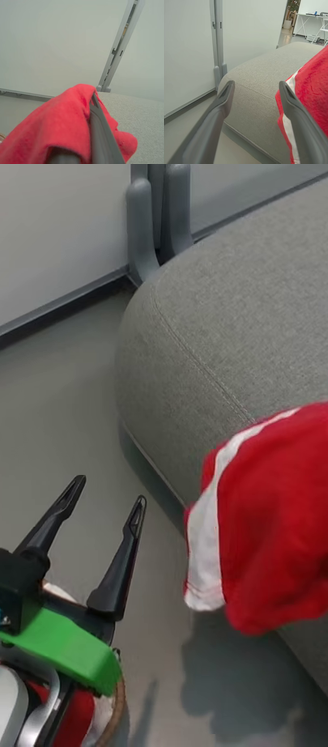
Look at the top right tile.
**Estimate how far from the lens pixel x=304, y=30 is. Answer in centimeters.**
~357.1 cm

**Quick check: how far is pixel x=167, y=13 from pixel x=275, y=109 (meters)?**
~0.533 m

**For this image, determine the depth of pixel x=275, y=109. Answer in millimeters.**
~339 mm

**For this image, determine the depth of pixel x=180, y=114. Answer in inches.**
~26.6 in

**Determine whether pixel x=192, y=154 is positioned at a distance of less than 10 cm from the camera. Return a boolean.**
True

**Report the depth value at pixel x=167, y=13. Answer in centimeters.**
~42.5 cm

